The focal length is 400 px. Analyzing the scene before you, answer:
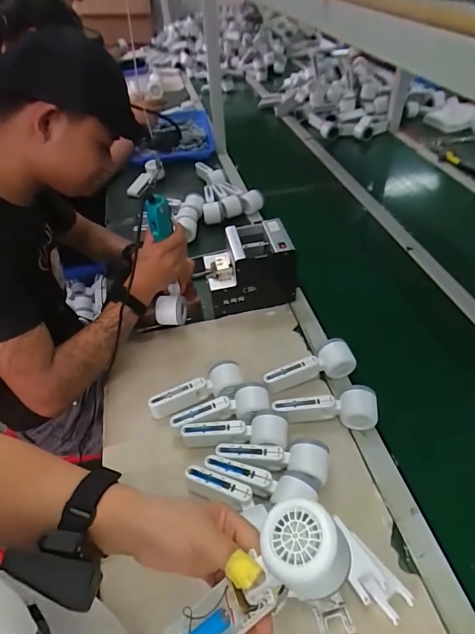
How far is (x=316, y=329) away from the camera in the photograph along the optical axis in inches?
32.70

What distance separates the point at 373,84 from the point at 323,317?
2.779 ft

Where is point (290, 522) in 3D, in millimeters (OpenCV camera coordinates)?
(39, 153, 295)

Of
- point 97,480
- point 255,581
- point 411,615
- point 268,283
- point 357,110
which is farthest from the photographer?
point 357,110

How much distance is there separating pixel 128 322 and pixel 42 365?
0.509ft

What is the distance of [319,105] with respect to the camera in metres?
1.40

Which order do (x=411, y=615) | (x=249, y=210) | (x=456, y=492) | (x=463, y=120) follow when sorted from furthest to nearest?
(x=463, y=120) → (x=249, y=210) → (x=456, y=492) → (x=411, y=615)

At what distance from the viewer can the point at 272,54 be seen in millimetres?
1574

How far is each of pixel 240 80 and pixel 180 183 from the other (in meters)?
0.72

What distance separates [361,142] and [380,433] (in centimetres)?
108.1

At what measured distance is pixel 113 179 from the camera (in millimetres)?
1144

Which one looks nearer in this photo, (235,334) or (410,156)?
(235,334)

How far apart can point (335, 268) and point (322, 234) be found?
0.311 ft

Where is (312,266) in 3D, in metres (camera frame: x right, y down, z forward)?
(0.202, -0.136, 1.073)

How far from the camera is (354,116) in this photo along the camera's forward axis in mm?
1400

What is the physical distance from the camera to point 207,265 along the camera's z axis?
2.737 ft

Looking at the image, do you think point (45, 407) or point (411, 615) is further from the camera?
point (45, 407)

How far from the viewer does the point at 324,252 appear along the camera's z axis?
1.05 metres

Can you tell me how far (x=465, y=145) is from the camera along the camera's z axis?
1.20 meters

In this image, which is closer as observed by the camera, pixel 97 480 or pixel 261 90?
pixel 97 480

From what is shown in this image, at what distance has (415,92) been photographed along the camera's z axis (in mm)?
1320

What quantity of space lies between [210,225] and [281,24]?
1.06 metres

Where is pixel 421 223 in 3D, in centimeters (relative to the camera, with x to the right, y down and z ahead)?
(55.2, -28.1, 119.3)
